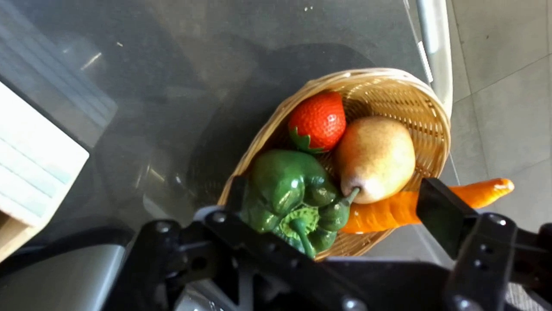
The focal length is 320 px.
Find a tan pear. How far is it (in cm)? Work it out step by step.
Pixel: (374, 151)
Endpoints: (365, 117), (384, 198)
Apparent size = √((384 - 365)² + (198 - 117)²) = 83 px
Actual size ≈ 6.2 cm
Depth = focal length · actual size / apparent size = 320 · 6.2 / 83 = 23.9 cm
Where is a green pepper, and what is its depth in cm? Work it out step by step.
Pixel: (296, 205)
Endpoints: (249, 175), (345, 223)
Apparent size = √((345 - 249)² + (223 - 175)²) = 107 px
Actual size ≈ 8.0 cm
Depth = focal length · actual size / apparent size = 320 · 8.0 / 107 = 23.9 cm
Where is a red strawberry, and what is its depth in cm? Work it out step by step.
Pixel: (317, 123)
Endpoints: (289, 129), (345, 117)
Apparent size = √((345 - 289)² + (129 - 117)²) = 57 px
Actual size ≈ 4.3 cm
Depth = focal length · actual size / apparent size = 320 · 4.3 / 57 = 24.1 cm
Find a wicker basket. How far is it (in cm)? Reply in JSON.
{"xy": [382, 91], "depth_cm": 24.0}
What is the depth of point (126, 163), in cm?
29.0
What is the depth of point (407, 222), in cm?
25.0
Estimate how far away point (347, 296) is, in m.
0.071
